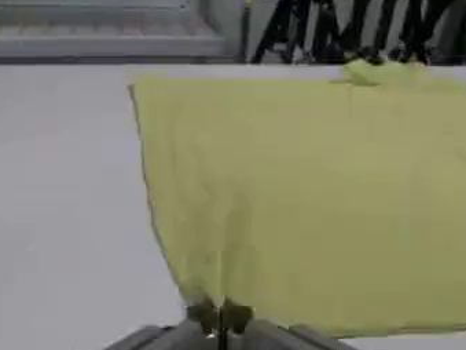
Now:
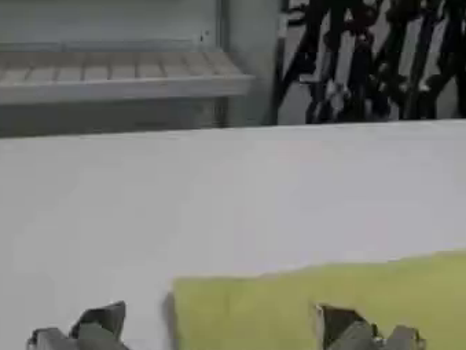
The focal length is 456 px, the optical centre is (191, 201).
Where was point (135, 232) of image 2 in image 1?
[103, 121]
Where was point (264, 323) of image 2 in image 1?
[187, 167]
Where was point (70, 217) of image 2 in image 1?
[54, 112]
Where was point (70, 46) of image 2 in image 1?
[60, 9]
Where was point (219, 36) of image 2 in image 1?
[199, 6]
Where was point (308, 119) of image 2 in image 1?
hidden
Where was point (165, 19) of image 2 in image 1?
out of view
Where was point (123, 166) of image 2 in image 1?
[98, 85]
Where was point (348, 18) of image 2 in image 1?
out of view
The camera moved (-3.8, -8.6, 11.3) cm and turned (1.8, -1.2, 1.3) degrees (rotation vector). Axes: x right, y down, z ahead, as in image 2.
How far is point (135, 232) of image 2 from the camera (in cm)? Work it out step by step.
Match in image 1: (103, 121)
Lens distortion: small
With the camera's turn undone = (103, 121) rotated by (-1.8, 1.2, -1.3) degrees = (112, 138)
Disparity in y = 138 − 232 = -94 px
Pixels from centre = 138 − 201 = -63 px
Depth = (focal length × move down − pixels from centre × move ahead) / disparity = (456 × (-8.6) − (-63) × 11.3) / (-94) = (-3921.6 − (-711.9)) / (-94) = -3209.7 / (-94) = 34.1 cm
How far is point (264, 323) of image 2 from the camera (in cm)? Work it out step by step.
Match in image 1: (187, 167)
Lens distortion: small
With the camera's turn undone = (187, 167) rotated by (-1.8, 1.2, -1.3) degrees = (196, 181)
Disparity in y = 181 − 323 = -142 px
Pixels from centre = 181 − 201 = -20 px
Depth = (focal length × move down − pixels from centre × move ahead) / disparity = (456 × (-8.6) − (-20) × 11.3) / (-142) = (-3921.6 − (-226)) / (-142) = -3695.6 / (-142) = 26.0 cm
